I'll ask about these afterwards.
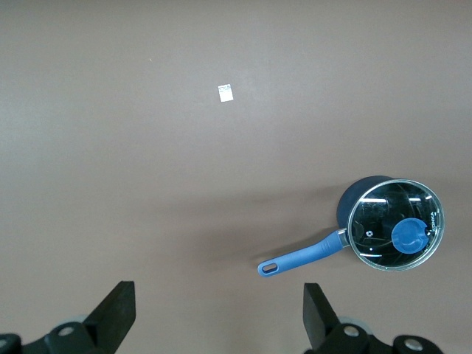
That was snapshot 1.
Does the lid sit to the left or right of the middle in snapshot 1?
right
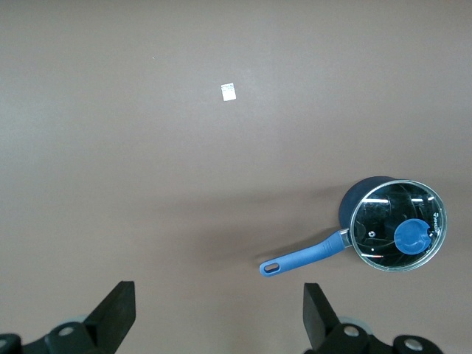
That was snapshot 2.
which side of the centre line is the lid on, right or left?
right
